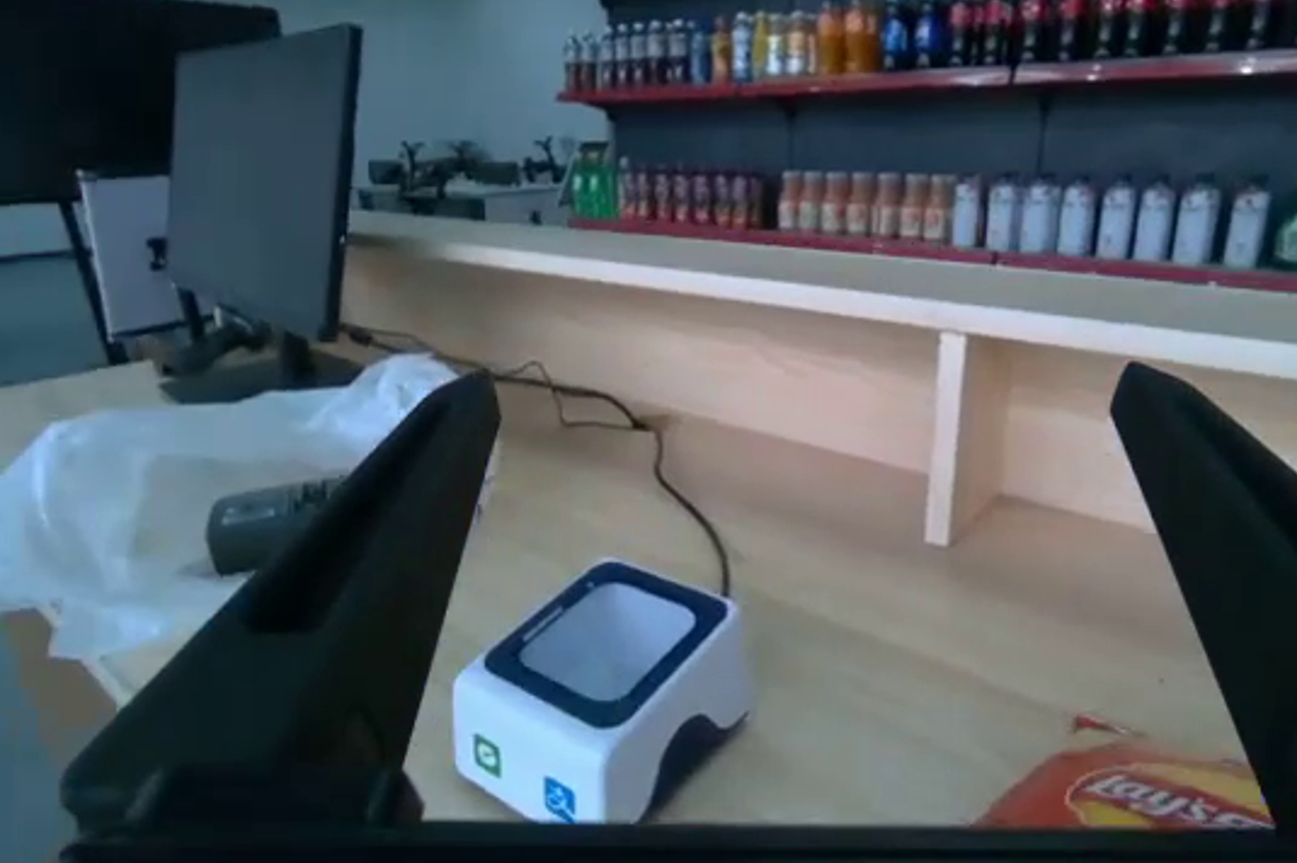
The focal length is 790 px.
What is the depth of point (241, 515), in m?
0.541
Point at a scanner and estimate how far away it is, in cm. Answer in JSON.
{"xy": [600, 718], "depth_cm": 32.6}
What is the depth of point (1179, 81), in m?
1.723
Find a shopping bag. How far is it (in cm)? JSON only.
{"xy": [127, 512], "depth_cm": 53.4}
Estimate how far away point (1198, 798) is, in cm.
27.3
